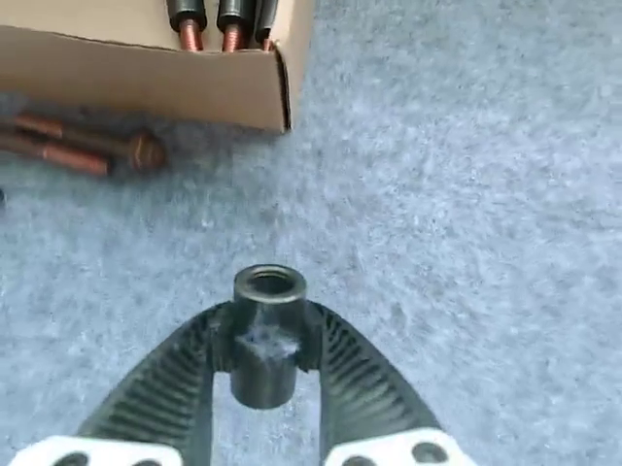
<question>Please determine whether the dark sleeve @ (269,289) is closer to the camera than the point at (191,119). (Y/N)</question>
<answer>Y</answer>
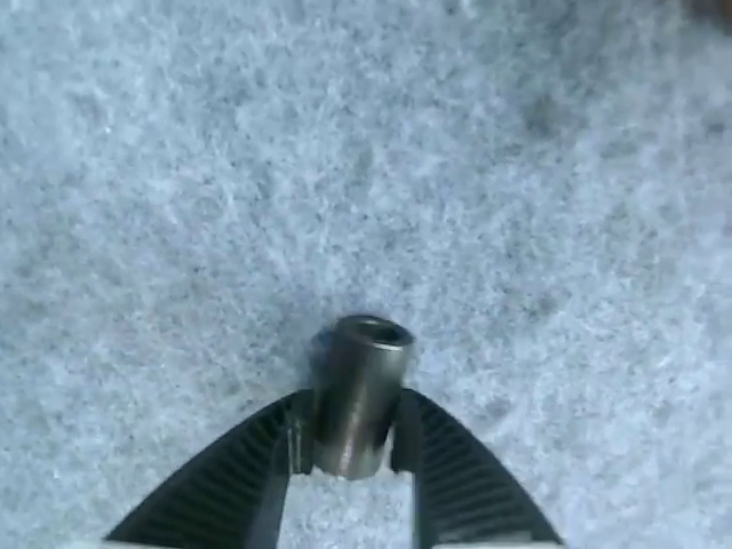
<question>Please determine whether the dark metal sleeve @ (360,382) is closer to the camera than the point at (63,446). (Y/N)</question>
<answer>Y</answer>
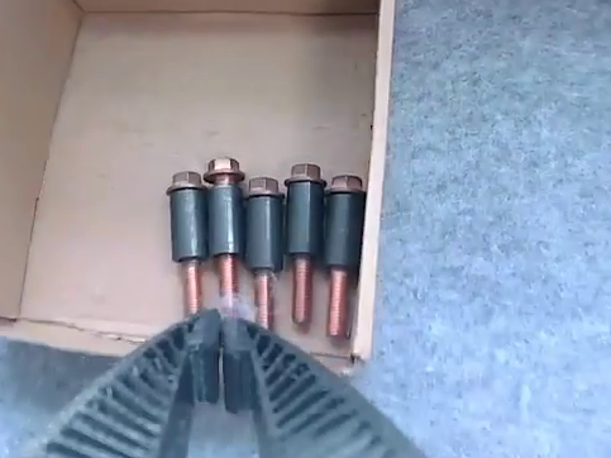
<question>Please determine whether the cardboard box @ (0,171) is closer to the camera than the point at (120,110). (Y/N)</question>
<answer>Y</answer>
